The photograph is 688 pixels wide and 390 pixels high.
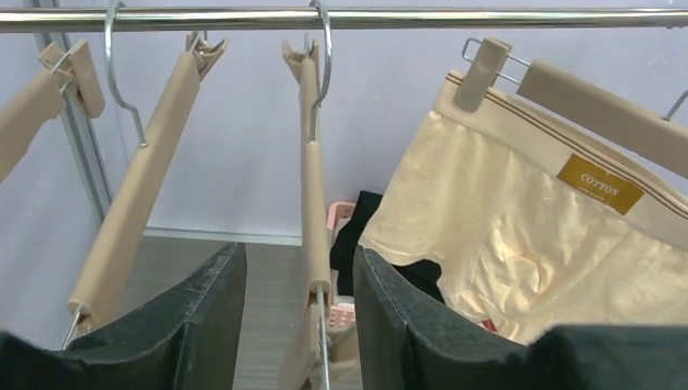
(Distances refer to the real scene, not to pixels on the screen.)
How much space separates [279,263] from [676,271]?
56.4cm

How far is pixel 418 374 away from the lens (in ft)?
0.21

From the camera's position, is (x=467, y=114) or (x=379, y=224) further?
(x=379, y=224)

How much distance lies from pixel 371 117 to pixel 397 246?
0.26m

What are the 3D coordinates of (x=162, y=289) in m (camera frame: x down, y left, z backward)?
(0.150, 0.289, -0.732)

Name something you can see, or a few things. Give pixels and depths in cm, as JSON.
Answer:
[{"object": "rail", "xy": [202, 17], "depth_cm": 20.9}]

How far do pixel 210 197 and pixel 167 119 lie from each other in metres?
0.55

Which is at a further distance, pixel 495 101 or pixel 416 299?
pixel 495 101

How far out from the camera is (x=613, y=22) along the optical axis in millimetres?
260

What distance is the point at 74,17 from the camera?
19.1 cm

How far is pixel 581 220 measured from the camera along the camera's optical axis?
399 millimetres

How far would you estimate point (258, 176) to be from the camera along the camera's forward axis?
76.3cm

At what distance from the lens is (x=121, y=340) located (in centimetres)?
7.0

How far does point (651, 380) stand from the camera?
0.04 meters

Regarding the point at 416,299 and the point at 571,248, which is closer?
the point at 416,299

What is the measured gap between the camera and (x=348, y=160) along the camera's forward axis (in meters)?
0.75

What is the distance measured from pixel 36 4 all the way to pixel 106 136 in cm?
21.5

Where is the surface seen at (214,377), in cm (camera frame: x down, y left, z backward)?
(3.6, 2.6, -9.2)
